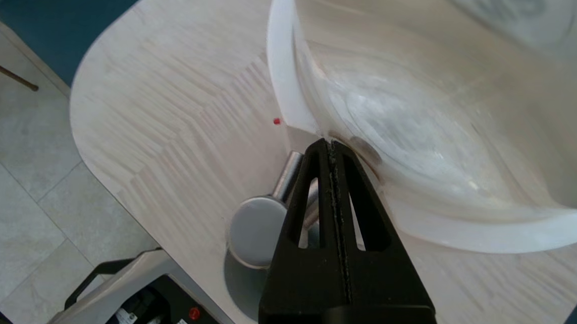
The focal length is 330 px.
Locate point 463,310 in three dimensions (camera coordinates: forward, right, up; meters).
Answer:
(0.339, 0.188, -0.159)

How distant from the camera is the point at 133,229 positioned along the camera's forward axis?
3.793 ft

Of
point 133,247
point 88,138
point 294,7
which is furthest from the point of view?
point 133,247

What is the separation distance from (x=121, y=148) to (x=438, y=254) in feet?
1.297

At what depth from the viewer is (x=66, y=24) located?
78.1 centimetres

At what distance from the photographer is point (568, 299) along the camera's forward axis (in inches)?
13.21

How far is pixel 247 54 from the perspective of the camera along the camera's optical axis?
426mm

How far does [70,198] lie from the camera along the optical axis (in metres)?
1.205

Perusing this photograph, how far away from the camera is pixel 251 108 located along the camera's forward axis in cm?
40.8

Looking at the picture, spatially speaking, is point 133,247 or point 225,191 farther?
point 133,247

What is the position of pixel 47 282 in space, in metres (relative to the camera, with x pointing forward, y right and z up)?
(1.139, -0.838, -0.422)

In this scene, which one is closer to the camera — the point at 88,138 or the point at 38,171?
the point at 88,138

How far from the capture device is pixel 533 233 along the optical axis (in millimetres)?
129

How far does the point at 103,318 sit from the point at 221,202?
2.418 ft

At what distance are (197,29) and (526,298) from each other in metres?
0.509

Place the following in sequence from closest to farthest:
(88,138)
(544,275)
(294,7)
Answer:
(294,7), (544,275), (88,138)

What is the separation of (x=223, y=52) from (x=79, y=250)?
3.545 ft

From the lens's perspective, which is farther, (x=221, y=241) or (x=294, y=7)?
(x=221, y=241)

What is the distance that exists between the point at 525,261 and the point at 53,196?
1425 millimetres

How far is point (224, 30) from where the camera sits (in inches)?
17.18

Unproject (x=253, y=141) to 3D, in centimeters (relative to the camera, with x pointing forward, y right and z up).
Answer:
(39.7, -4.2, 2.5)

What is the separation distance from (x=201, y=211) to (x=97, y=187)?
1020mm

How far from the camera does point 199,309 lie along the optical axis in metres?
0.854
